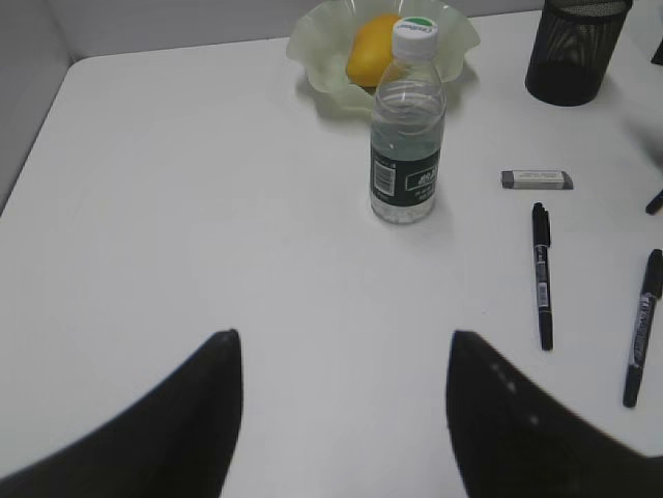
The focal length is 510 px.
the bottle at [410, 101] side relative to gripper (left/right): right
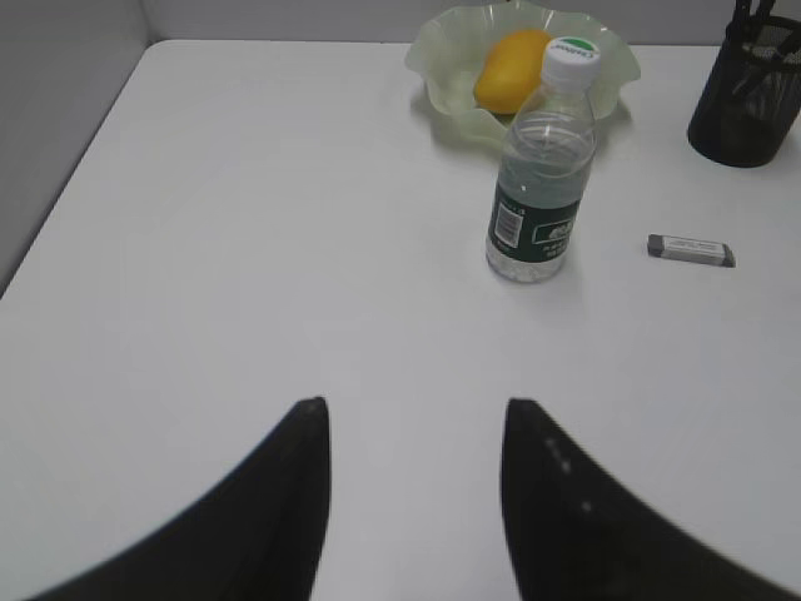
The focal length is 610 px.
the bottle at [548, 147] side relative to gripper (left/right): right
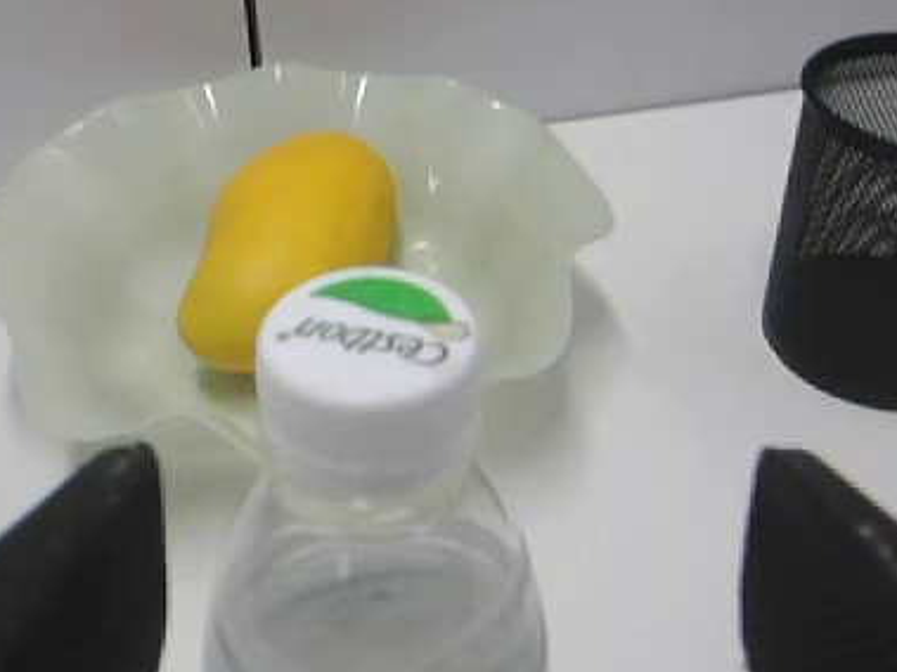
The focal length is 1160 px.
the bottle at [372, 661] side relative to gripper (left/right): left
